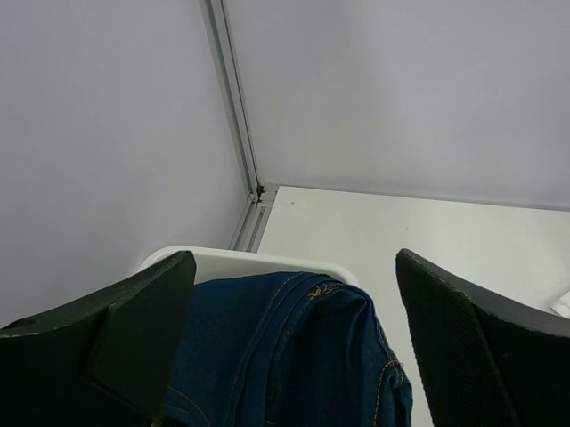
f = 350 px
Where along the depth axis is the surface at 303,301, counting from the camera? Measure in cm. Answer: About 29.8 centimeters from the camera.
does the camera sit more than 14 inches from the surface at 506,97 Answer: yes
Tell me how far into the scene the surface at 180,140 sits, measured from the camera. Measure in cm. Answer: Roughly 50.1 centimeters from the viewpoint.
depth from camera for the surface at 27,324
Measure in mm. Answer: About 74 millimeters from the camera.
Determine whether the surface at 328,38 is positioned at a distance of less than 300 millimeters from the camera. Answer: no
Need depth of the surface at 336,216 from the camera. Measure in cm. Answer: I'd estimate 69.3 centimeters.
